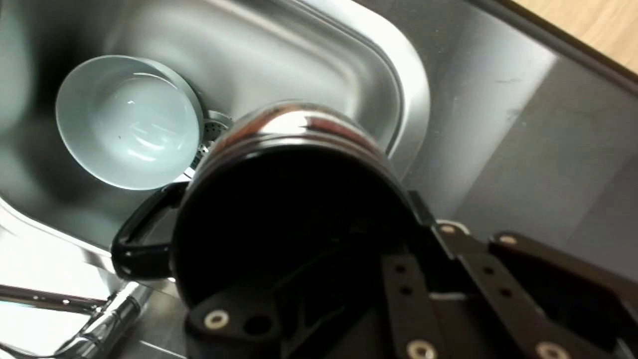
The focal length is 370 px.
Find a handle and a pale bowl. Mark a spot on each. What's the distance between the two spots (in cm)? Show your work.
Handle: pixel (141, 259), depth ≈ 14.4 cm
Pale bowl: pixel (130, 122), depth ≈ 52.7 cm
Gap across the image ≈ 23.4 cm
Depth gap = 52.7 - 14.4 = 38.3 cm
Total distance = sqrt(gap across the image^2 + depth gap^2) = sqrt(23.4^2 + 38.3^2) = 44.9 cm
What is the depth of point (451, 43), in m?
0.349
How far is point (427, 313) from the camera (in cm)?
7.9
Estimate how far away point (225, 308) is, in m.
0.088
